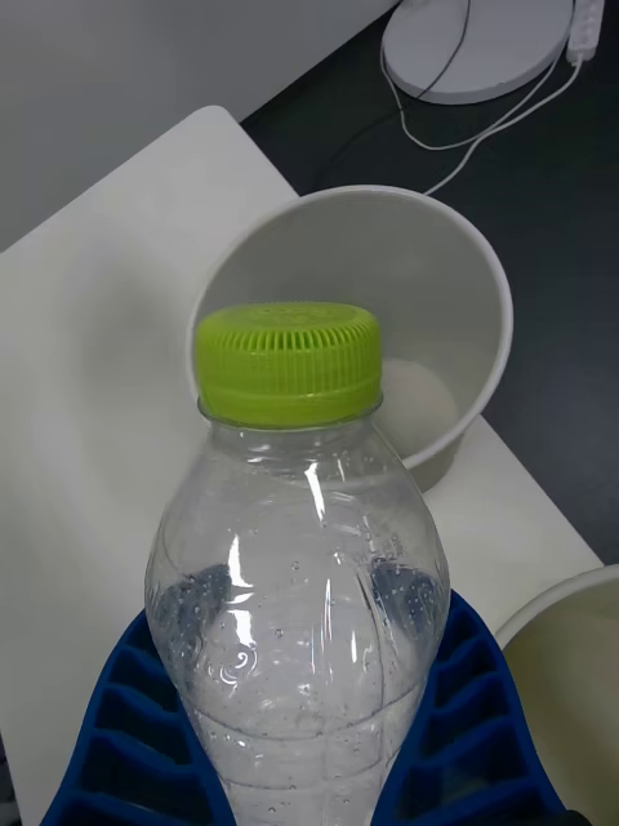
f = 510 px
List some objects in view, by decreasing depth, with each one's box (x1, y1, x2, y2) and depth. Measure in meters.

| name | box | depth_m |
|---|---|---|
| white round base | [383, 0, 573, 105] | 1.527 |
| white bucket | [187, 186, 512, 489] | 0.397 |

